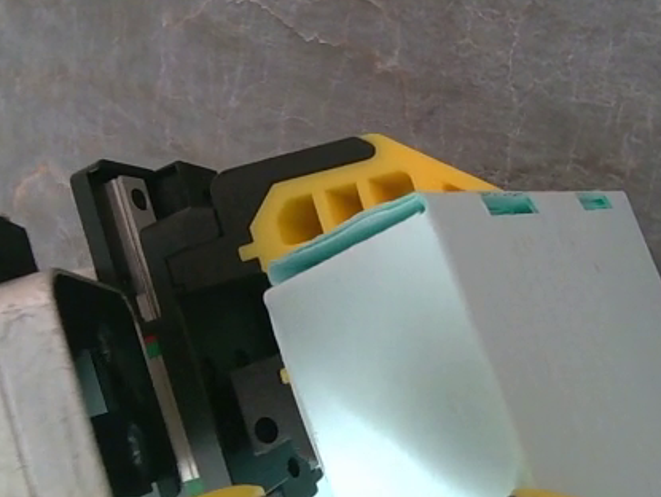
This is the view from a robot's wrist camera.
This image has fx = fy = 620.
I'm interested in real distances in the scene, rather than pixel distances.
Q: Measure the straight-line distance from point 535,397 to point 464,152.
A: approximately 12.1 centimeters
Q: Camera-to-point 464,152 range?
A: approximately 20.7 centimeters
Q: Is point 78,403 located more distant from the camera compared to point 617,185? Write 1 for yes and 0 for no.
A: 0
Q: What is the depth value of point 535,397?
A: approximately 10.1 centimeters
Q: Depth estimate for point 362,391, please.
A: approximately 11.0 centimeters
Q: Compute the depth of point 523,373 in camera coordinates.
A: approximately 10.1 centimeters
